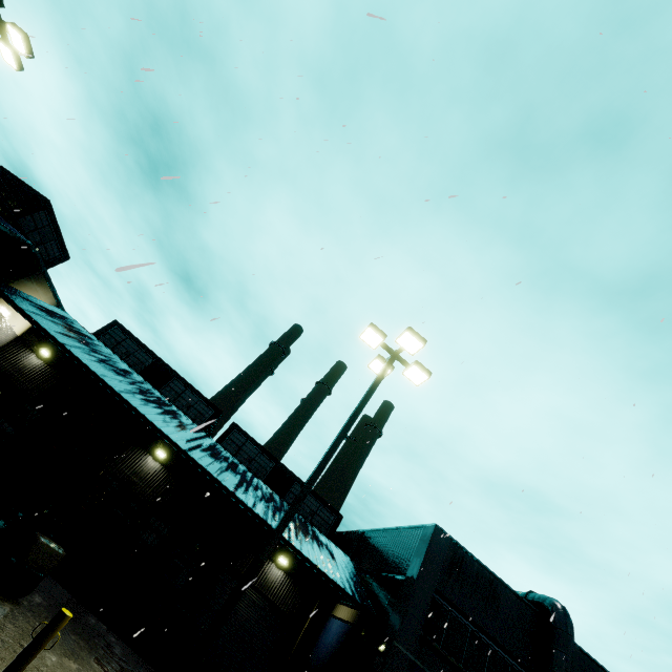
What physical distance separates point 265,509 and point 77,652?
8.69 meters

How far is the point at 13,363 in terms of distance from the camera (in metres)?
19.3

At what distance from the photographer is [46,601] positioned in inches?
379

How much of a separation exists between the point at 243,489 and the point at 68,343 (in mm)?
10972

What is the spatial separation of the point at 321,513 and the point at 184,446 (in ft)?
44.4

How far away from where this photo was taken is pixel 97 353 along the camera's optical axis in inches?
732

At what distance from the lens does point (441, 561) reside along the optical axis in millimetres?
15695

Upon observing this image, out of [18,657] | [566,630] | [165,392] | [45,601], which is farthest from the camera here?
[165,392]

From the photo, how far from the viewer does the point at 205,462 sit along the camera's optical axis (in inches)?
627

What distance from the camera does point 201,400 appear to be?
25.4 metres

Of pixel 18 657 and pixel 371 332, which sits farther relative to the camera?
pixel 371 332

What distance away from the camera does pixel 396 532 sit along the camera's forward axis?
765 inches

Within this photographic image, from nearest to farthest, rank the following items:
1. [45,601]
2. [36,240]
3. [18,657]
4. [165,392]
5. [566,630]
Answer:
[18,657]
[45,601]
[566,630]
[36,240]
[165,392]

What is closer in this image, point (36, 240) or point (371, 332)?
point (371, 332)

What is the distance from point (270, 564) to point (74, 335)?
16855mm

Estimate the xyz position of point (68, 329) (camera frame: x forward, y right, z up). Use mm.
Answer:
(18562, -14763, 377)

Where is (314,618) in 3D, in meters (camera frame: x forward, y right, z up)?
(18.75, -1.20, -15.79)

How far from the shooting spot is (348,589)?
1533cm

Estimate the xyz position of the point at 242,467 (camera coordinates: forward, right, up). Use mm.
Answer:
(20719, -5795, -8126)

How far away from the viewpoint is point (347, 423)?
339 inches

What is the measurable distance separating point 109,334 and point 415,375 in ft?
80.3

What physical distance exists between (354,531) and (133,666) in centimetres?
1585

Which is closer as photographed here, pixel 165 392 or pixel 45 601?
pixel 45 601
